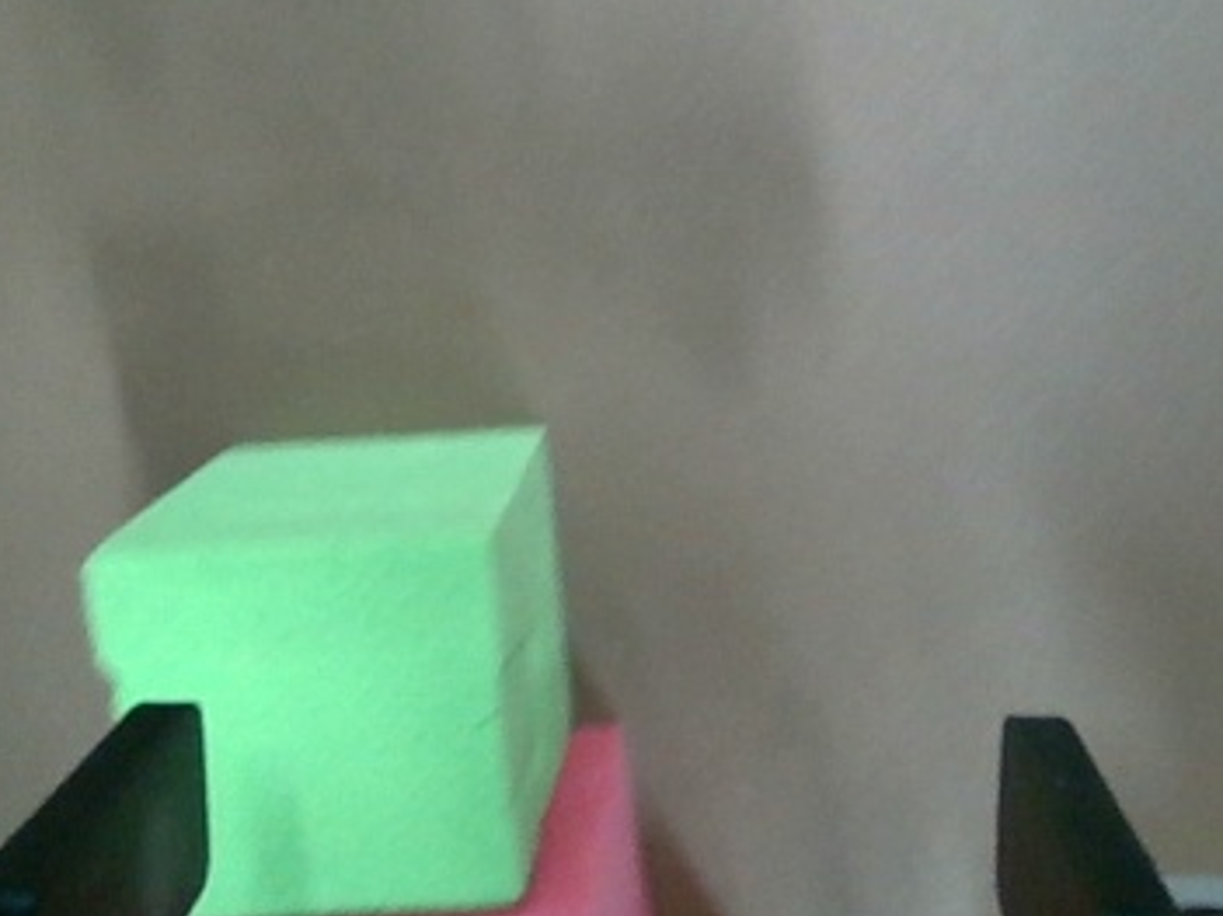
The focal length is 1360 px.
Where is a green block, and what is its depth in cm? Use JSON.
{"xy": [350, 600], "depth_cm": 19.2}
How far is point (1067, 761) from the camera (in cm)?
13.7
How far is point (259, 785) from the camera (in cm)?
19.7
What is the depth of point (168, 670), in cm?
19.4
